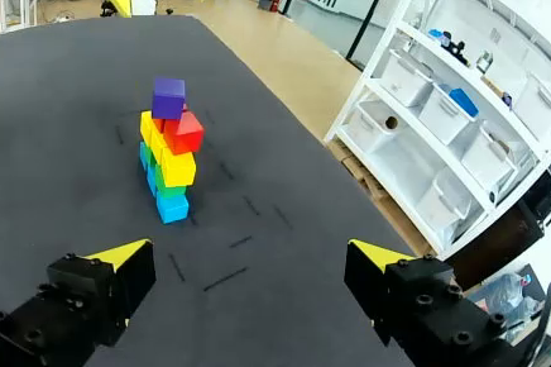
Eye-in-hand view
Tearing strips off a print of this image starting at its bottom, which of the purple cube at (168,90) or the yellow cube at (177,166) is torn away first?
Answer:
The yellow cube.
To slide the blue cube at (173,209) toward the centre of the photo, which side of it should I push, left or right?
Answer:
Left.
In top-left-origin pixel coordinates, is the y of the blue cube at (173,209) minus the y of the purple cube at (168,90) positive or negative?
Answer:
Positive.
